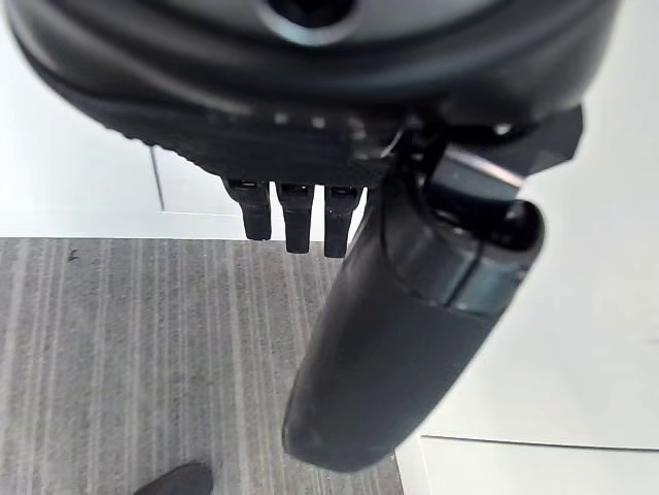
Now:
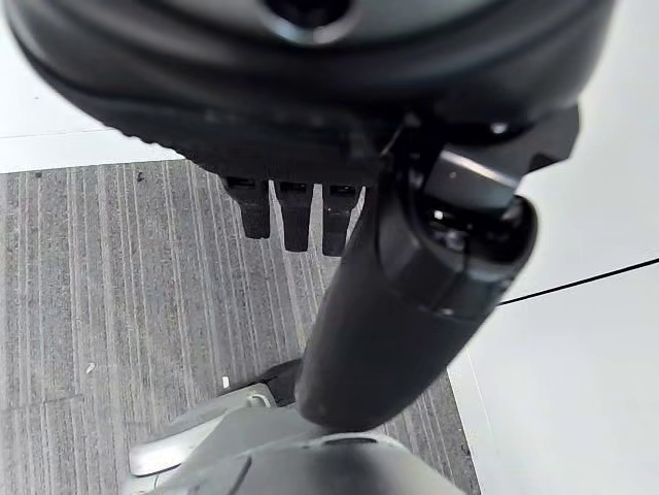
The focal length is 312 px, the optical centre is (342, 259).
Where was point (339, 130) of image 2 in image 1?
on the gripper
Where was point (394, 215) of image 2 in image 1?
on the gripper
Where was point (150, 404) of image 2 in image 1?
out of view
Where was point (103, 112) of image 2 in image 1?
on the gripper
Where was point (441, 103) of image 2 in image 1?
on the gripper
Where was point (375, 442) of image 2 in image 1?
out of view
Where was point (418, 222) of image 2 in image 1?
on the gripper
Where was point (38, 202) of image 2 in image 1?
out of view
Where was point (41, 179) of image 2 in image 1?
out of view
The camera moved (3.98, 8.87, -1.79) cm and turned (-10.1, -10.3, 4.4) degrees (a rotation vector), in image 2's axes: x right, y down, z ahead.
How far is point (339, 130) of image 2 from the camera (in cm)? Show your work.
Same point in image 1: it moves with the camera, so can't triangulate
Depth ~ 5.4 cm
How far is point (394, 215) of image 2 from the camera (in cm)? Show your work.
Same point in image 1: it moves with the camera, so can't triangulate
Depth ~ 5.0 cm
